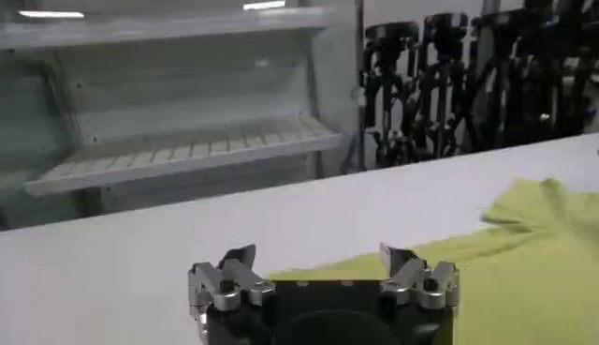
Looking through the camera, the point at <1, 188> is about 76 cm away.
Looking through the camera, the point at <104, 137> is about 115 cm away.
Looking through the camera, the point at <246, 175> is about 131 cm away.
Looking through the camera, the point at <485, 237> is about 34 cm away.
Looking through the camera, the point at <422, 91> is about 116 cm away.
